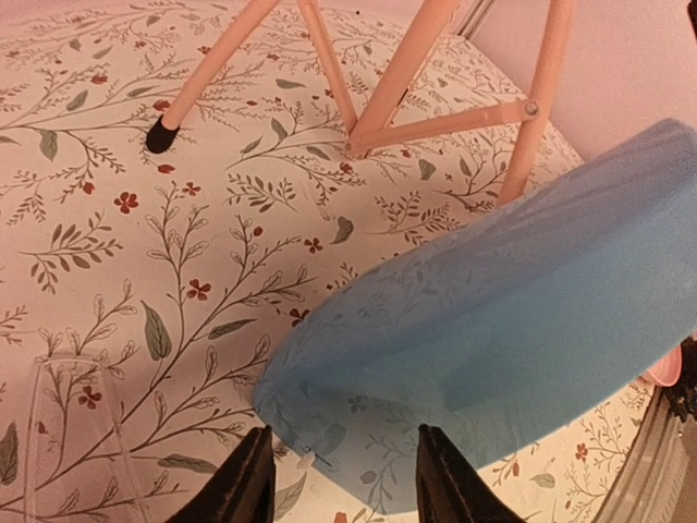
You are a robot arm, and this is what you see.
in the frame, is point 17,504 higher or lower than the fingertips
Lower.

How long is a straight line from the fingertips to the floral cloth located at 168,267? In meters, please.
0.157 m.

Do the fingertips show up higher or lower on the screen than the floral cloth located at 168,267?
Lower.

